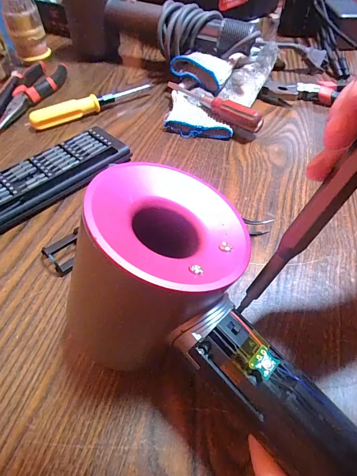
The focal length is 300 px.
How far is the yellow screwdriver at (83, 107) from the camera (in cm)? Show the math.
Edge pixels: (29, 123), (153, 85)
True span parallel to the image plane ≈ 16.0 cm
Apparent span = √((153 - 29)² + (123 - 85)²) = 130 px
Distance = focal length × true span / apparent span = 300 × 16.0 / 130 = 36.9 cm
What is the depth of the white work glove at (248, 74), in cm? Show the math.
Edge pixels: (270, 41), (235, 102)
True span parallel to the image plane ≈ 9.2 cm
Apparent span = √((270 - 235)² + (102 - 41)²) = 70 px
Distance = focal length × true span / apparent span = 300 × 9.2 / 70 = 39.4 cm
